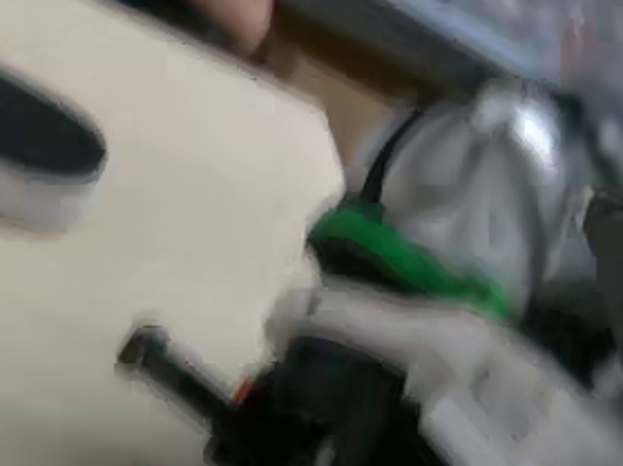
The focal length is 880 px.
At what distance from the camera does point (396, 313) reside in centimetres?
22.9

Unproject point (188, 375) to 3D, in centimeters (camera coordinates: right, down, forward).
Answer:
(-3.3, 3.8, 23.4)

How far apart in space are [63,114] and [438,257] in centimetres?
23.7

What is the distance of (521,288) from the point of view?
0.860 feet

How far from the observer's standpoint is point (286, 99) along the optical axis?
0.701 metres

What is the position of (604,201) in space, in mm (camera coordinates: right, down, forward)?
(34, -4, 106)

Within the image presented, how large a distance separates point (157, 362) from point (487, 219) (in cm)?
10.1

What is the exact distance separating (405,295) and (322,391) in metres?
0.037

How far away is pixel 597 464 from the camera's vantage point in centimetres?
17.8

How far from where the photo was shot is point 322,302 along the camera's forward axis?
23.9 centimetres

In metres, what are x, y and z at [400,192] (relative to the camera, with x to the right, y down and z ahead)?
(0.025, -0.012, 0.258)

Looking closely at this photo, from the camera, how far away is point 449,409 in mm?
198

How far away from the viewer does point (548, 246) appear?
0.264 m

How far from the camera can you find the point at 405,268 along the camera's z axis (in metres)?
0.249

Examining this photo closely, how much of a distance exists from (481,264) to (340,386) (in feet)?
0.190

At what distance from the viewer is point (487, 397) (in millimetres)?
194
